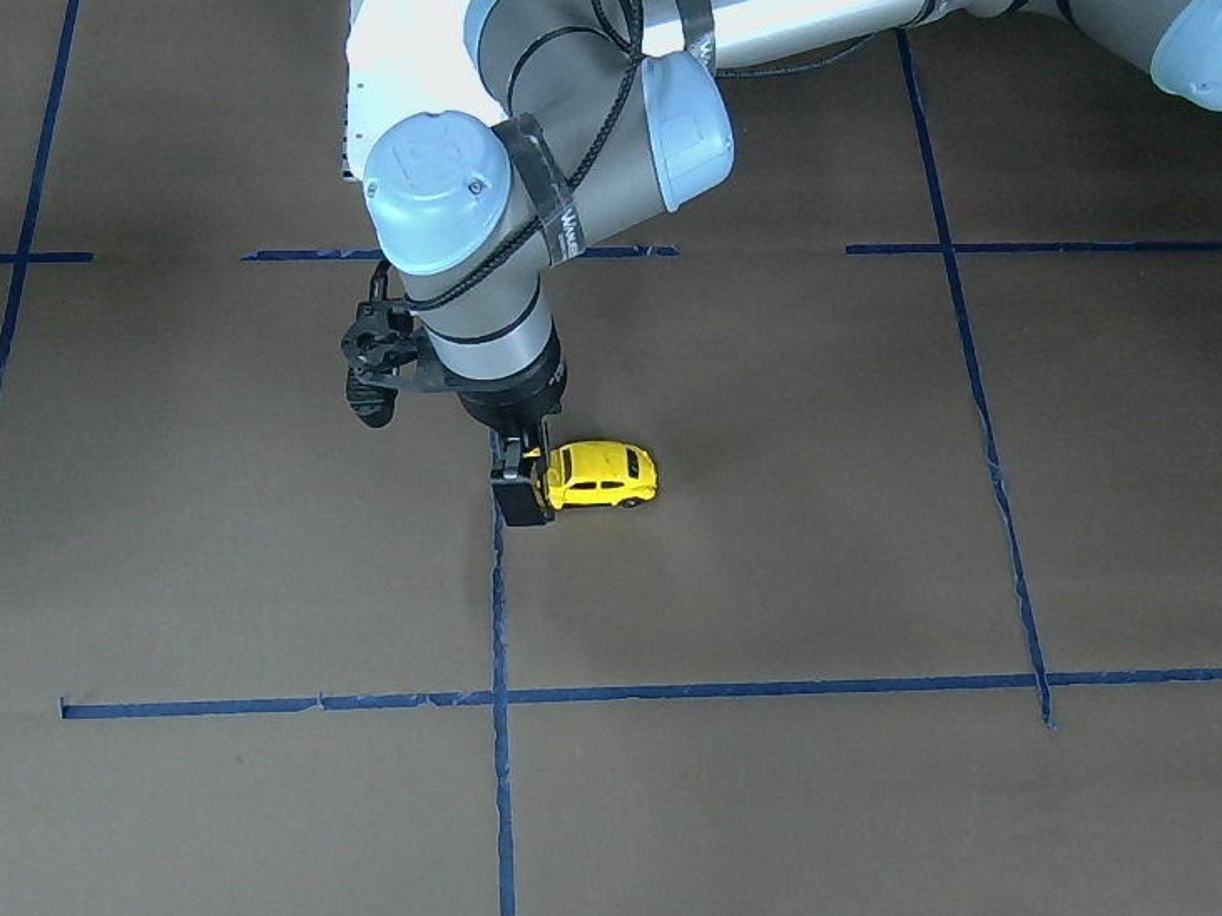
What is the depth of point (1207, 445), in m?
0.952
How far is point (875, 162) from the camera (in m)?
1.060
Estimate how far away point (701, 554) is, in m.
0.886
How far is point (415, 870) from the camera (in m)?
0.781
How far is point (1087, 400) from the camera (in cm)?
96.2
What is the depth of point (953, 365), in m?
0.971
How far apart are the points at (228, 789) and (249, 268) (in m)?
0.443
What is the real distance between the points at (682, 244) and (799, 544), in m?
0.299
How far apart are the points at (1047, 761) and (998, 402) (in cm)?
30.4
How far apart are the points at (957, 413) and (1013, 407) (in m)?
0.051
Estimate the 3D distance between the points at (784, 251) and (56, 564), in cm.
64.8
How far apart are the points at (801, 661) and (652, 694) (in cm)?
11.4
